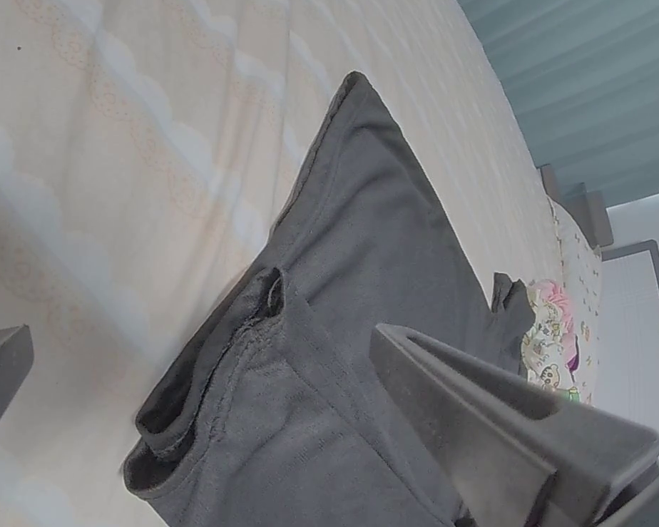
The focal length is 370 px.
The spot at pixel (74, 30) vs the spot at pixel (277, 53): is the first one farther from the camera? No.
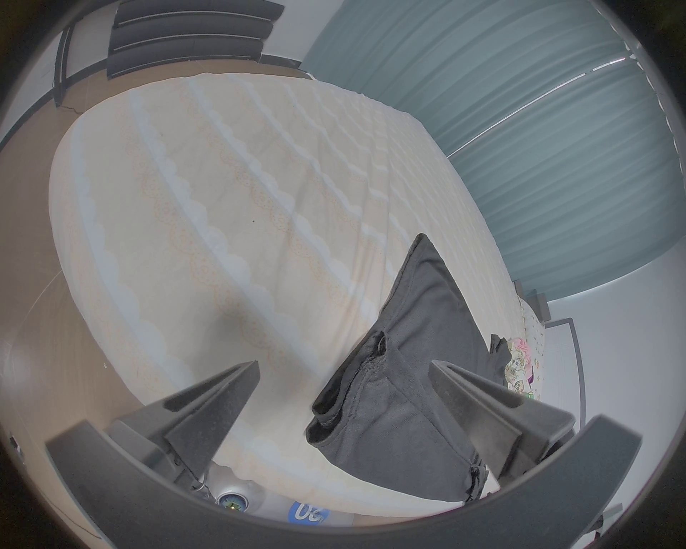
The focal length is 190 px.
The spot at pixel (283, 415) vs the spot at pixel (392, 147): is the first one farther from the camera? No.
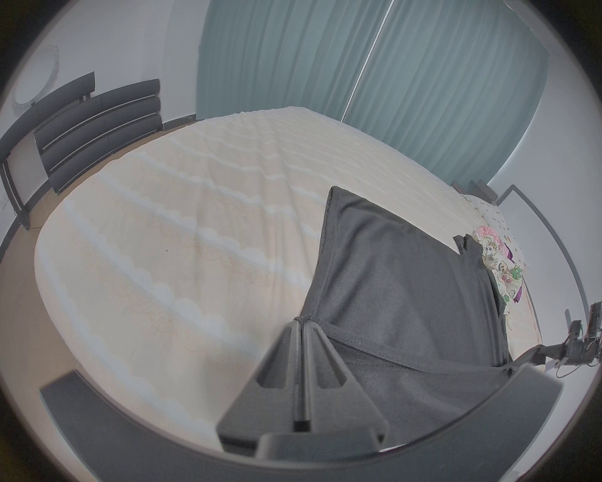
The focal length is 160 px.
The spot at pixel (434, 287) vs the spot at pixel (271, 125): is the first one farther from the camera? No.
